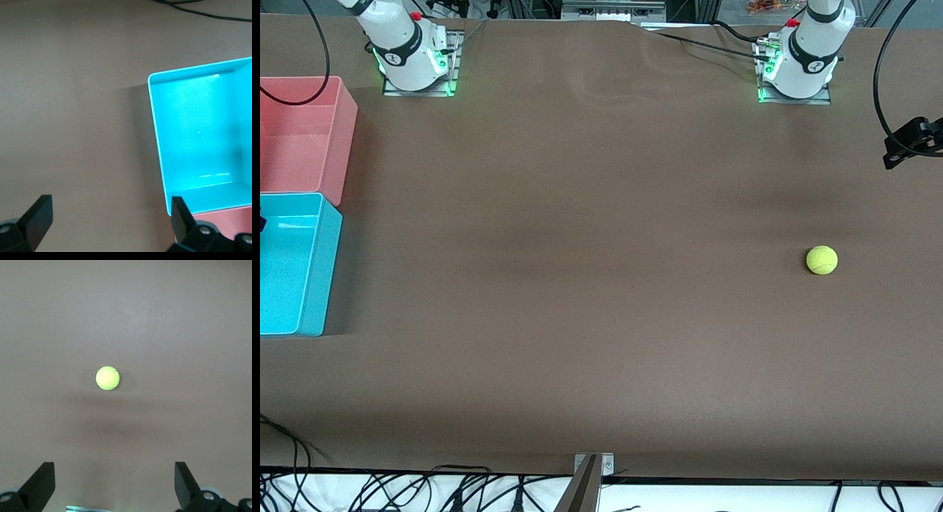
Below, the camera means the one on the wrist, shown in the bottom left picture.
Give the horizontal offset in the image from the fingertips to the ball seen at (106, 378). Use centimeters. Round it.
left 5 cm
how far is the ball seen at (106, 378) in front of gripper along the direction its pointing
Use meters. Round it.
approx. 0.39 m
